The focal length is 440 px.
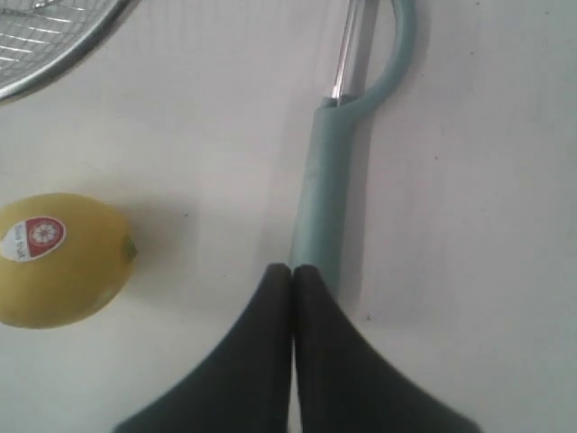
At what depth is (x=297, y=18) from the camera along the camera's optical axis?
188 millimetres

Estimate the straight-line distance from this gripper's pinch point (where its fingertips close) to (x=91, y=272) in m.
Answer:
0.09

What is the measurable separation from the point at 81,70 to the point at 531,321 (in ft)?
0.76

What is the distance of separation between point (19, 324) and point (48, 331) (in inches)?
2.61

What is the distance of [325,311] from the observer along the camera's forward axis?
0.303 feet

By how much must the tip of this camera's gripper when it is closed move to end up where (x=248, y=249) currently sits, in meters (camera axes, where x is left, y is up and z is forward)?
(0.020, 0.009, 0.090)

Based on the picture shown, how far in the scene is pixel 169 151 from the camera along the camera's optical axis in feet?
0.67

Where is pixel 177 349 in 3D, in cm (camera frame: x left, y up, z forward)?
(5.5, -7.6, 22.4)

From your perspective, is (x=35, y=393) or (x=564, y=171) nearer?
(x=564, y=171)

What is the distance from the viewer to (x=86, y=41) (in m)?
0.14

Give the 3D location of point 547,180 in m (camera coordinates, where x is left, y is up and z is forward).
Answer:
(-0.110, 0.007, 0.189)

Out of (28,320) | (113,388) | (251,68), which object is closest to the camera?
(28,320)

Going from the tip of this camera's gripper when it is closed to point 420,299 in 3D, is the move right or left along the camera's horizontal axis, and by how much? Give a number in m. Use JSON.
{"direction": "right", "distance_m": 0.059}

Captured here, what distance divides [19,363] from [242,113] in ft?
0.58

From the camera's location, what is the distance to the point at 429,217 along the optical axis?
197mm

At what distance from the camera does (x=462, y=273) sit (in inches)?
7.88

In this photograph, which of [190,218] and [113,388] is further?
[113,388]

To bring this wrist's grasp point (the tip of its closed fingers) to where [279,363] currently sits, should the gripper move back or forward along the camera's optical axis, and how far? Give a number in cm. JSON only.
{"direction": "back", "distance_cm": 4.5}

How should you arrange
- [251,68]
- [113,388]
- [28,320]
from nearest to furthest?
[28,320] → [251,68] → [113,388]

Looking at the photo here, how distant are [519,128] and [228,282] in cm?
14.6

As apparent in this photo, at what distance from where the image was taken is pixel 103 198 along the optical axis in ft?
0.70

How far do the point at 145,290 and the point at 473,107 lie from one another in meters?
0.17

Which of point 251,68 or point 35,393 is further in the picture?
point 35,393

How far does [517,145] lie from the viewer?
0.615 ft

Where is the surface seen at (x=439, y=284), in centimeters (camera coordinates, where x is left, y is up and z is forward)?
(-6.9, -3.9, 20.2)

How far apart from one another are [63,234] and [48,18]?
9.9 centimetres

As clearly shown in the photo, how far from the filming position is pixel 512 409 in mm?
209
